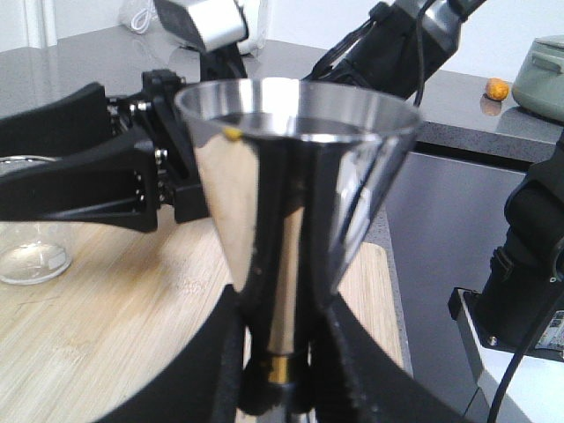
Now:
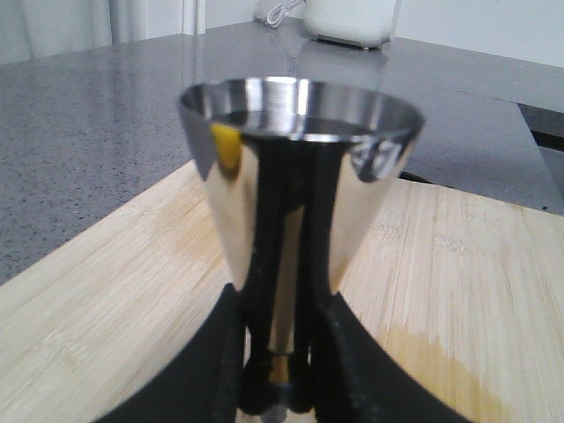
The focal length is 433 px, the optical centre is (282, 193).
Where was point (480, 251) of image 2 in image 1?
hidden
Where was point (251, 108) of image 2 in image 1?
moved
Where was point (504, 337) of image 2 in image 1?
hidden
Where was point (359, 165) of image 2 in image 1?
moved
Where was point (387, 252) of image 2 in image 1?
[185, 313]
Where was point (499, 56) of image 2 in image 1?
hidden
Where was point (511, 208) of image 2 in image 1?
hidden
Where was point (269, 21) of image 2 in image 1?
[134, 27]
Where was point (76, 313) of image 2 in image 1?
out of view
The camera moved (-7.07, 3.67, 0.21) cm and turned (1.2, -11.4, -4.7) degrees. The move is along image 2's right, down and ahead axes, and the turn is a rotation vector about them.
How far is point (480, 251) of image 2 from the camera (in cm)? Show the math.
In image 1: hidden, so can't triangulate
Depth ≈ 26.4 cm
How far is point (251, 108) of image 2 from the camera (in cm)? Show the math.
In image 1: it moved, so can't triangulate
Depth ≈ 10.5 cm
